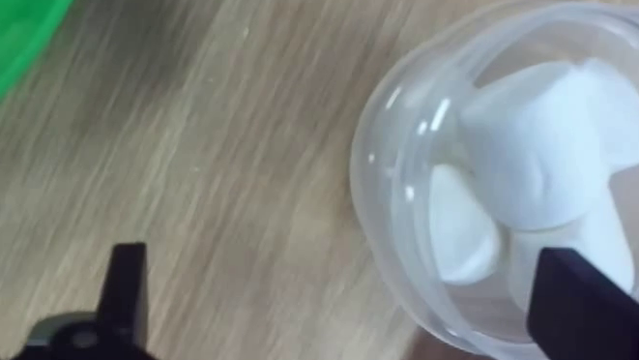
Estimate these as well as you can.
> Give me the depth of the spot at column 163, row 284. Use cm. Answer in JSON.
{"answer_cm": 21.2}
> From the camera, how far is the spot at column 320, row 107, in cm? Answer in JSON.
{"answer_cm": 22.3}
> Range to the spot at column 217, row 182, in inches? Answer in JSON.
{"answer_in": 8.4}
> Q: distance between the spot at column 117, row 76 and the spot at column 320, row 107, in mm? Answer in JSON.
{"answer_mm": 63}
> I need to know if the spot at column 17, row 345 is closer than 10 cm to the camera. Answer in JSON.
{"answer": false}
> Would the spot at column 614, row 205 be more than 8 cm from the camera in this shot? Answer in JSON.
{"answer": true}
